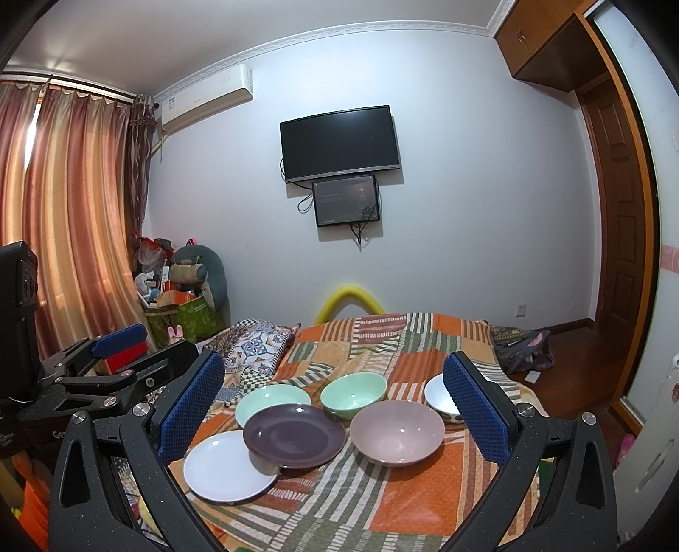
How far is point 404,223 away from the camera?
1568mm

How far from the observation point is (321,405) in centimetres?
55.4

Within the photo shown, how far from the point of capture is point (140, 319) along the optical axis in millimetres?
1441

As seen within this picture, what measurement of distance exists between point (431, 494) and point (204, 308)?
1730 millimetres

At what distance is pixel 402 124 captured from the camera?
1.425m

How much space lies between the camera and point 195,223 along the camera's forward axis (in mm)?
1799

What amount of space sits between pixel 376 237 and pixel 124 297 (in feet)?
5.730

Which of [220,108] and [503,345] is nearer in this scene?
[503,345]

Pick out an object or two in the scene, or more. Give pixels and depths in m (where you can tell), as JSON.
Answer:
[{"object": "pink bowl", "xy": [397, 433], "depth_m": 0.402}, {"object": "white plate", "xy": [229, 467], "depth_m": 0.372}, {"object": "purple plate", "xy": [295, 435], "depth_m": 0.442}, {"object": "green bowl", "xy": [352, 395], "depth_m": 0.558}, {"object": "green plate", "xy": [272, 401]}]

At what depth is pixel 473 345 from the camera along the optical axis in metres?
0.744

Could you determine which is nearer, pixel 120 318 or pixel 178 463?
pixel 178 463

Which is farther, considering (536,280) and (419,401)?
(536,280)

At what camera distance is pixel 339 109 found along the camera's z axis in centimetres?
146.5

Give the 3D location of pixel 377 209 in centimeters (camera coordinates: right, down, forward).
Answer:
(27.2, -43.1, 150.8)

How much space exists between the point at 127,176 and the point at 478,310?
2.886m

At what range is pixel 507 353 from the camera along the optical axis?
1264 millimetres

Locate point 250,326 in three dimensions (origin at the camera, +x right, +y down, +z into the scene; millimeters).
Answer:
(-357, 193, 1101)

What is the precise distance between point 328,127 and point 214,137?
904 millimetres
